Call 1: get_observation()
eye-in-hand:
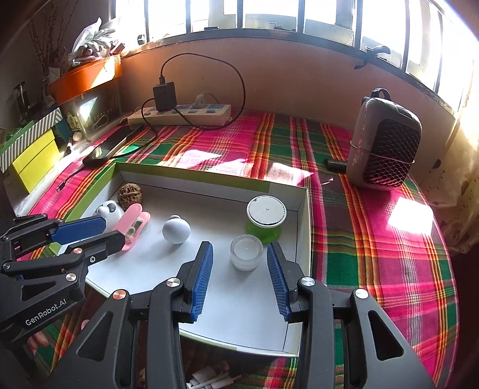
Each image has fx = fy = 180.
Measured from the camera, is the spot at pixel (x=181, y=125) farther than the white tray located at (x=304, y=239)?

Yes.

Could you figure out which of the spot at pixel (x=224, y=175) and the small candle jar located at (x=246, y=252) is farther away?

The spot at pixel (x=224, y=175).

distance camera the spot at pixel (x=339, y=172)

25.5 cm.

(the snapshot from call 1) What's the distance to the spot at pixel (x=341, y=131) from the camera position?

37.4 cm.

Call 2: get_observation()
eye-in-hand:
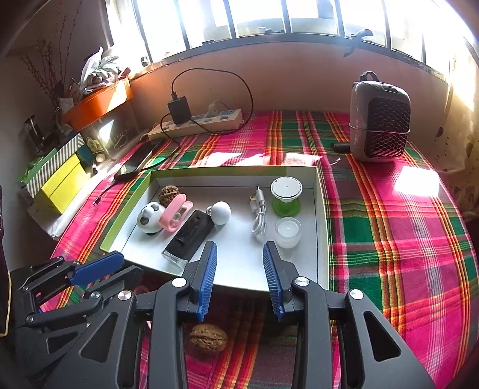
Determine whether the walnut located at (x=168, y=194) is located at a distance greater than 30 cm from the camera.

No.

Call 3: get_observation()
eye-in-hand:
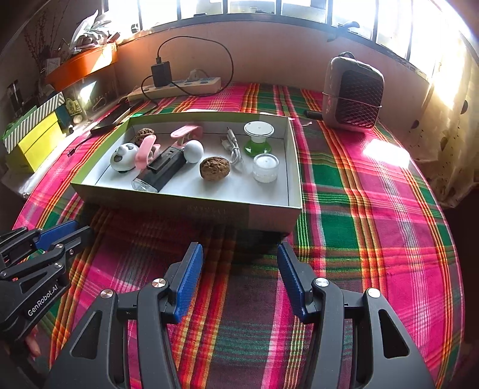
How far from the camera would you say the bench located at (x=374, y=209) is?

16.5 cm.

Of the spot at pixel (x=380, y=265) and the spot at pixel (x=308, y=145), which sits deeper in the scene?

The spot at pixel (x=308, y=145).

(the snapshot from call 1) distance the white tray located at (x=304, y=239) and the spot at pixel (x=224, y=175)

9.8 cm.

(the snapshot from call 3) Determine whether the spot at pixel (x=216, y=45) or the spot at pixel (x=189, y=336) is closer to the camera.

The spot at pixel (x=189, y=336).

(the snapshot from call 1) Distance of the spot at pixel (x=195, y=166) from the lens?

25.4 cm.

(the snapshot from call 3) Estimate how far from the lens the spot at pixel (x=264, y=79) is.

43.7 cm.

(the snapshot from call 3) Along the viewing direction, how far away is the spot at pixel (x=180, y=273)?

8.4 cm.

